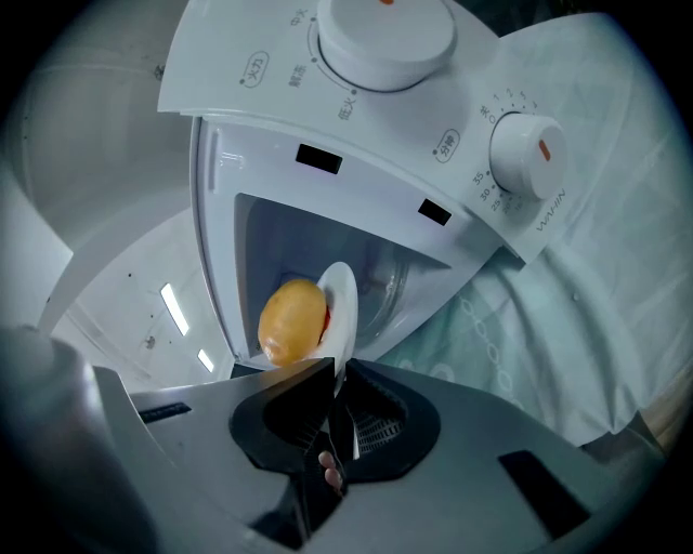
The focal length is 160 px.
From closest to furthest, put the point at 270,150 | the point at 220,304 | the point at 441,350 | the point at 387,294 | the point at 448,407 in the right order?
the point at 448,407 → the point at 270,150 → the point at 220,304 → the point at 441,350 → the point at 387,294

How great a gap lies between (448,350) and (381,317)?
10.0 centimetres

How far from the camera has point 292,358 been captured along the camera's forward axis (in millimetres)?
148

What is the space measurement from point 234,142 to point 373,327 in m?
0.261

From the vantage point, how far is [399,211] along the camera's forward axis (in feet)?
0.323

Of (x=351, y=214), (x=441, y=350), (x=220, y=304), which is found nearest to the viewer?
(x=351, y=214)

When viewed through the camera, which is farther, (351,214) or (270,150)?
(351,214)

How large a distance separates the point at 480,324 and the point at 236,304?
25.0 centimetres

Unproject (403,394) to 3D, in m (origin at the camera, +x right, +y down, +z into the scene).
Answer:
(0.025, 0.051, 0.061)

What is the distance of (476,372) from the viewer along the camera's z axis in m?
0.123

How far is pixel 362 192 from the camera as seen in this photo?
0.089 m

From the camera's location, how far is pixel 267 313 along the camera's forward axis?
0.499 feet

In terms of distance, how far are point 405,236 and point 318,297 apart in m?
0.093

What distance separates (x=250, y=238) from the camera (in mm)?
115

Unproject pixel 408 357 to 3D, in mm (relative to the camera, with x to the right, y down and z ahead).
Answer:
(96, 120, 224)

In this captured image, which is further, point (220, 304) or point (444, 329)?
point (444, 329)

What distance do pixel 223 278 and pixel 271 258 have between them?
0.727ft

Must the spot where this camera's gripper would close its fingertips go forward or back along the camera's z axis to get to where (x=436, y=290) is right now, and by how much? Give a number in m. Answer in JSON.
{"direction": "forward", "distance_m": 0.062}

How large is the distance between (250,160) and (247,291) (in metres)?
0.118

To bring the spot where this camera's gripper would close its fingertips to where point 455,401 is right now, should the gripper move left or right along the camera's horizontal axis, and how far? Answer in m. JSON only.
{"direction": "right", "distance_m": 0.051}

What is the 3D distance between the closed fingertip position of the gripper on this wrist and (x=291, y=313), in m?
0.062

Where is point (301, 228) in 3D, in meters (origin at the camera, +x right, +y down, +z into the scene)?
(-0.106, -0.119, 0.380)

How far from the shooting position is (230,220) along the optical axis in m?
0.094

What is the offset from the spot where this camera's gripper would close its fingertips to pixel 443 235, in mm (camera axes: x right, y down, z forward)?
(81, -86, 5)

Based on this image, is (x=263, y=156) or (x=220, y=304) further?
(x=220, y=304)

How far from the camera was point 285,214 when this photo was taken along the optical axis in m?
0.322

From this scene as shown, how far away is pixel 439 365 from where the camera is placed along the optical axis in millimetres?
171
